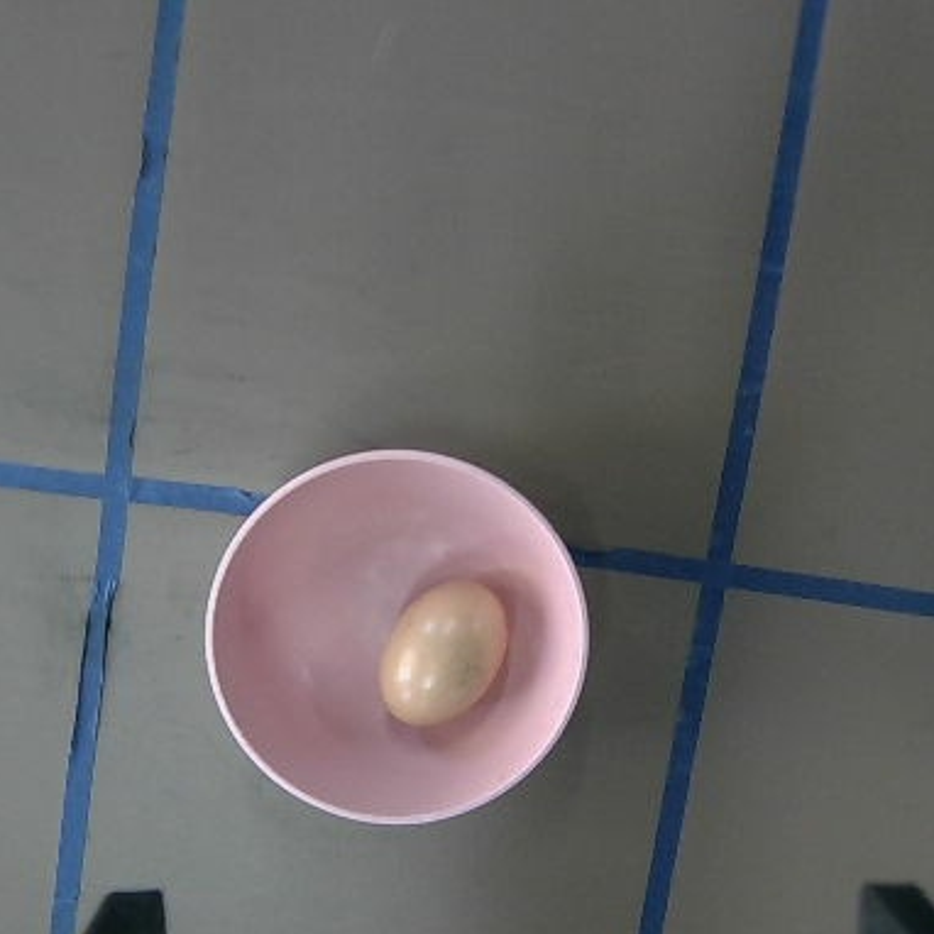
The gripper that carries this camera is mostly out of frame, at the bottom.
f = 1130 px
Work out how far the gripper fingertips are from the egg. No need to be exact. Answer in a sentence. The distance from the fingertips to the egg is 25 cm.
